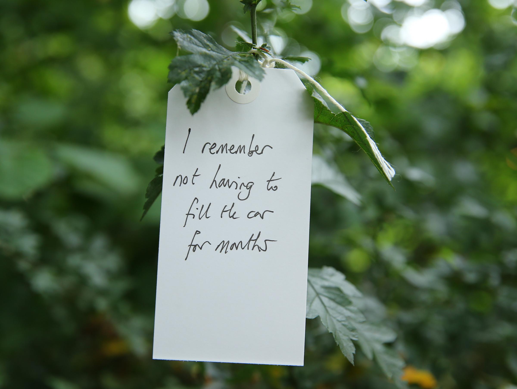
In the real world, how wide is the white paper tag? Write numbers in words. Sixty-one millimetres
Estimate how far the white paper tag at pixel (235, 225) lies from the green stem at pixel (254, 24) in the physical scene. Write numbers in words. Eighty-four millimetres
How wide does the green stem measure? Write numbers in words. Two millimetres
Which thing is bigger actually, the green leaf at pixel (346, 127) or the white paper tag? The white paper tag
